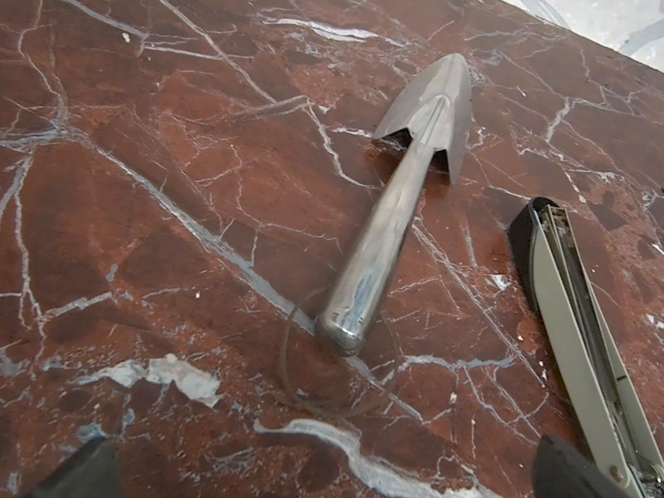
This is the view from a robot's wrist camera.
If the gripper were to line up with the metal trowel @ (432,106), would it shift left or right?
Right.
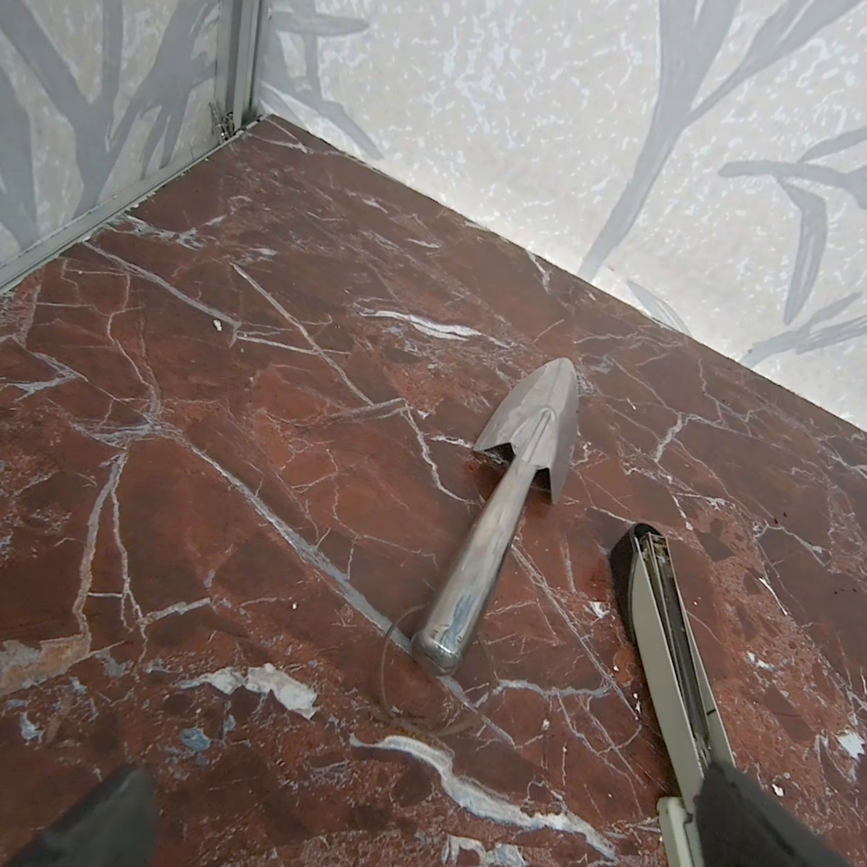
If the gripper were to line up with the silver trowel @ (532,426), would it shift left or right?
Right.
